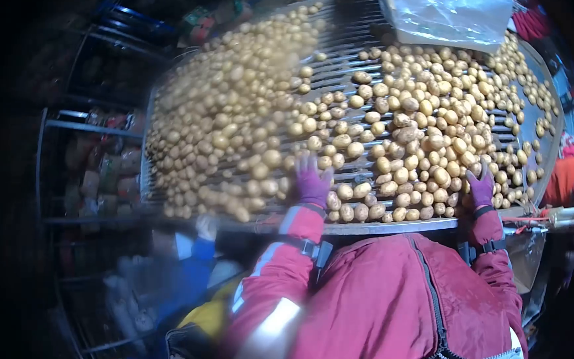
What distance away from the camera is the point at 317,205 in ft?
1.563

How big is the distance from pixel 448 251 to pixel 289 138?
1.893 feet

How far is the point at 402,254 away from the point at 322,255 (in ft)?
0.651

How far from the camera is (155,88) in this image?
1.045m

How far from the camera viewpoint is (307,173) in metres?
0.525

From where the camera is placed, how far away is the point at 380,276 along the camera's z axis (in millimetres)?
224

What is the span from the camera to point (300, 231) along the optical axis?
42.6cm

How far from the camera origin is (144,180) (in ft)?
3.478

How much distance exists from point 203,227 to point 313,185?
1.615ft

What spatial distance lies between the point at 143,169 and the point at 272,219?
973 mm

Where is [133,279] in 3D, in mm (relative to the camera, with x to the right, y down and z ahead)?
(-2738, 1757, 2495)

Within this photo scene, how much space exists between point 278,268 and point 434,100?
2.033 ft

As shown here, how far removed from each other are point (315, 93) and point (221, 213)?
1.945 ft

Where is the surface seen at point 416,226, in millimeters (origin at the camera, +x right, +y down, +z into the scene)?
(347, 123, 453)

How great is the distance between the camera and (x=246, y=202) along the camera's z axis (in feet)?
2.336

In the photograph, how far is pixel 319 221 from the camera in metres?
0.444

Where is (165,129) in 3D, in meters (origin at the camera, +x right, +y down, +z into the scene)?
(-0.541, -0.225, 0.768)

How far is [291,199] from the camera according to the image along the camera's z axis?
0.625 metres
